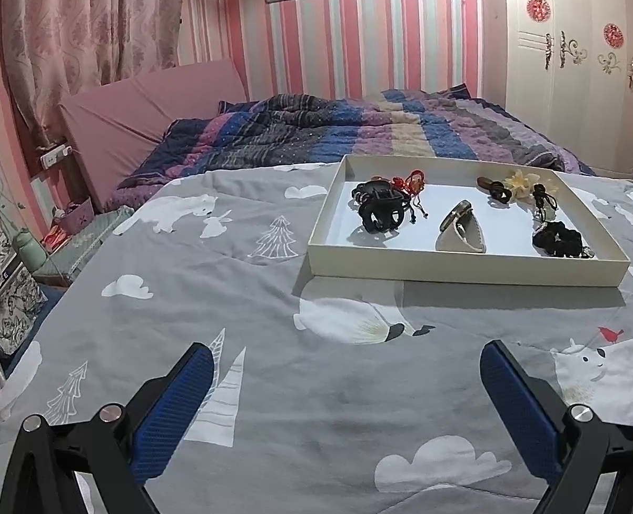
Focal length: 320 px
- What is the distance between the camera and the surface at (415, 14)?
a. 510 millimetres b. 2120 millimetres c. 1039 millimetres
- b.
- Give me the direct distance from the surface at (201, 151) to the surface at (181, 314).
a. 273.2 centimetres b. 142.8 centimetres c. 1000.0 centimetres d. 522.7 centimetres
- b.
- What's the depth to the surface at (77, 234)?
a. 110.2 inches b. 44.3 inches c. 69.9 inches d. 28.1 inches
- b.
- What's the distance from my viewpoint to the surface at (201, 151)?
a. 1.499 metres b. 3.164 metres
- a.
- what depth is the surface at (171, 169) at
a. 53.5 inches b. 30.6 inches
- a.
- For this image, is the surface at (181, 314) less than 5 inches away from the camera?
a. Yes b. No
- b.
